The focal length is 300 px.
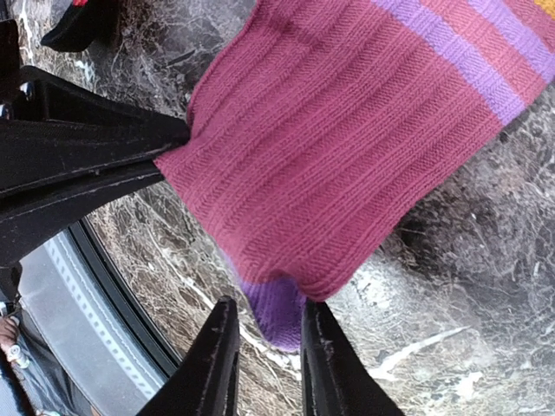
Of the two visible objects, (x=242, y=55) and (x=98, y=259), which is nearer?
(x=242, y=55)

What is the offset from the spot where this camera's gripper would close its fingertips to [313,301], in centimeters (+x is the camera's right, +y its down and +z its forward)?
(1.1, -0.6, -0.6)

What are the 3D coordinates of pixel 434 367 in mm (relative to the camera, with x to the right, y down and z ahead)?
(73, 70, 105)

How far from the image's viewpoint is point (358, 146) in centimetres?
7.7

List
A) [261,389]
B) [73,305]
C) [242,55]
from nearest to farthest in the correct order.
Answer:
[242,55] < [261,389] < [73,305]

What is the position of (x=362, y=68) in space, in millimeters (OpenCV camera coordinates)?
(27, -41, 77)

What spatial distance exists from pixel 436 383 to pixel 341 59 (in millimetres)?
140

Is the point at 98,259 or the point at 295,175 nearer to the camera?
the point at 295,175

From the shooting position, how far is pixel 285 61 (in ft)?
0.278

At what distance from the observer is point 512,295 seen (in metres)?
0.082

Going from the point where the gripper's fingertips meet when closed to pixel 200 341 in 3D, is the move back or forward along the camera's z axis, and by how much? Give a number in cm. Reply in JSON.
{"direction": "back", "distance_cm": 2.2}

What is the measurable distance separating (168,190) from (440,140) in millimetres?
122

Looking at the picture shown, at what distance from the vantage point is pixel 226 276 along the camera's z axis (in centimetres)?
14.3

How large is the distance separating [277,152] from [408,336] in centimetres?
9.3

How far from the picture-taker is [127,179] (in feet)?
0.283

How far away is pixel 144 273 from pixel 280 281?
5.21 inches

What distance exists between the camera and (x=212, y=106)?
0.092 meters

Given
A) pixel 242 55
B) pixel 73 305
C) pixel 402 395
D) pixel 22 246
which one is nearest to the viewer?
pixel 22 246

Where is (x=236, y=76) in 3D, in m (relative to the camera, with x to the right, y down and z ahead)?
(-0.011, -0.043, 0.090)

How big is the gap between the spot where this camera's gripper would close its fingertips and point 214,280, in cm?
7.4

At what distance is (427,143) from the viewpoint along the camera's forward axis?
0.074 metres

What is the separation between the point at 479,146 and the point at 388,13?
0.047 m

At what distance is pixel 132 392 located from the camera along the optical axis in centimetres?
27.4

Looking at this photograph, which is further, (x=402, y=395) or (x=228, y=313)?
(x=402, y=395)

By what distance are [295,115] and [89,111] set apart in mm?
73

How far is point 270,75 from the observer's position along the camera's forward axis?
8.6 cm

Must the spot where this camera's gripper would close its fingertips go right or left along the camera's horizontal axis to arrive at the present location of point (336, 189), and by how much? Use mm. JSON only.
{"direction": "right", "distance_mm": 17}
